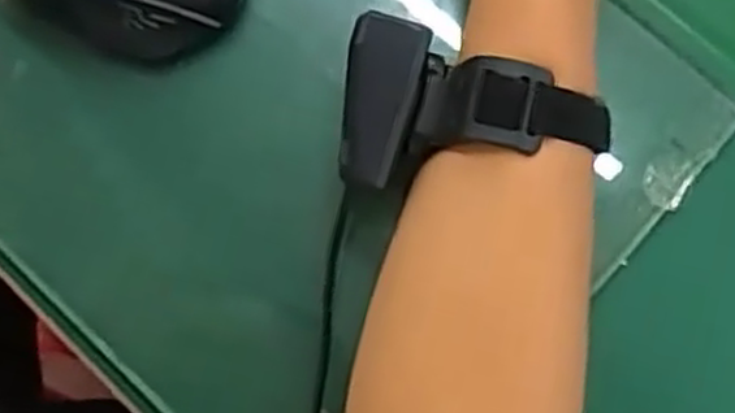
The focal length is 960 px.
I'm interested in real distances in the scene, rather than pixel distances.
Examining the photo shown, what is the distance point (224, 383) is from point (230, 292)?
0.04 m

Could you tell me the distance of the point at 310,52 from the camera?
1.444 feet

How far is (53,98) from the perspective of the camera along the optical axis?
442 millimetres

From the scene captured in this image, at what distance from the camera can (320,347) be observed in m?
0.42

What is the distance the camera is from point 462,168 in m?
0.37

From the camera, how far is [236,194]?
0.43 meters

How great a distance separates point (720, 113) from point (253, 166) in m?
0.21

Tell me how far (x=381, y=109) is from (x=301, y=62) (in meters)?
0.07

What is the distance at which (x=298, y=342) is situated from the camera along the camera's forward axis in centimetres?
42.2

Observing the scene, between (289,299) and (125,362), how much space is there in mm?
76

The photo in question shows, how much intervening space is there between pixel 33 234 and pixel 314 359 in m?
0.14

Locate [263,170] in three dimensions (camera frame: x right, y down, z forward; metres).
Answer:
(-0.047, -0.016, 0.433)

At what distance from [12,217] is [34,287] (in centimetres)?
3.4

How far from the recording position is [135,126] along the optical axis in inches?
17.32

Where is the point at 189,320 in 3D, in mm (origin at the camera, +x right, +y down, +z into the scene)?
(-79, 50, 428)

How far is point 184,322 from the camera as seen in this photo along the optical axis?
42.7 centimetres

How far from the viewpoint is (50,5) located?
0.43 meters

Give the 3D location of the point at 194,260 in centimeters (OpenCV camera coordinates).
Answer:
(-7.7, 2.4, 43.1)
